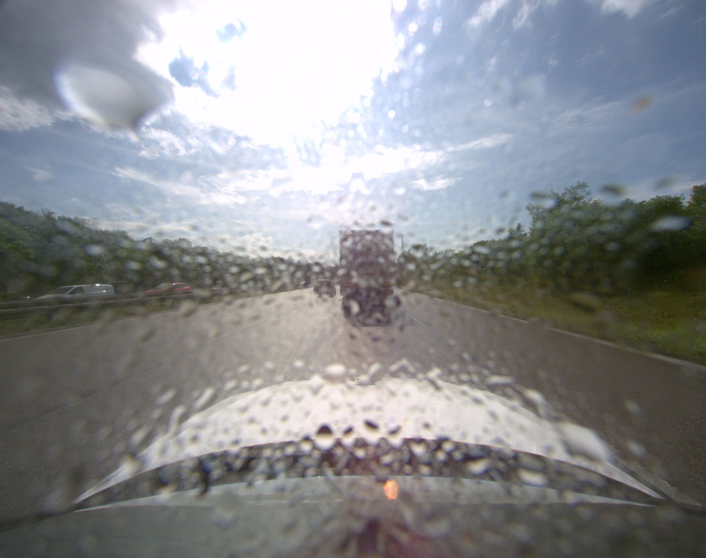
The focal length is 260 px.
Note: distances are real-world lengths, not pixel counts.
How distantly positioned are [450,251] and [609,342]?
1639 inches

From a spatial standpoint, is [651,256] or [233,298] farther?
[233,298]

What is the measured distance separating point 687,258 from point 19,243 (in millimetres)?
54565

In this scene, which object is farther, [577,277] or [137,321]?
[577,277]

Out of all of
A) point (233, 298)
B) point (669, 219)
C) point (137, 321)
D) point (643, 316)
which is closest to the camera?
point (137, 321)

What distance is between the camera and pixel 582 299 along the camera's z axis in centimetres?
1443

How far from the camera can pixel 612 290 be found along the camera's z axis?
13.6m

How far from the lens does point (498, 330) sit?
763cm

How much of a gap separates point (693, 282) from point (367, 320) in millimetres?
13586

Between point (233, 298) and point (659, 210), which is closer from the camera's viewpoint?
point (659, 210)

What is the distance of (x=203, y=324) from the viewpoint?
30.6ft

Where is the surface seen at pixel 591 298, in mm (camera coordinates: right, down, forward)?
(12371, 1088, 14000)

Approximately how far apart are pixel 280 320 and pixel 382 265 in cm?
519

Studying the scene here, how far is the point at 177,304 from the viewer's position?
1523 centimetres

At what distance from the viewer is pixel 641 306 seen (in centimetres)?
1120

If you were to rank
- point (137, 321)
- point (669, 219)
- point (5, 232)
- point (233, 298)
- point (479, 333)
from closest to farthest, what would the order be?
point (479, 333) < point (137, 321) < point (669, 219) < point (233, 298) < point (5, 232)

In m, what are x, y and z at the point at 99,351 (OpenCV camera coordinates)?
(-5.54, 1.57, 5.67)

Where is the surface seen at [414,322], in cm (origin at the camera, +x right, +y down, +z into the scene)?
(195, 154, 917)

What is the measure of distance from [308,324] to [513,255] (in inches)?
912

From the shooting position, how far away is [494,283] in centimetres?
2672

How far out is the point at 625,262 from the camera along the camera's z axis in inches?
519

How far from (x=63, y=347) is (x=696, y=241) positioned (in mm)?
23032

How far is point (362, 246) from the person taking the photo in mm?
12402
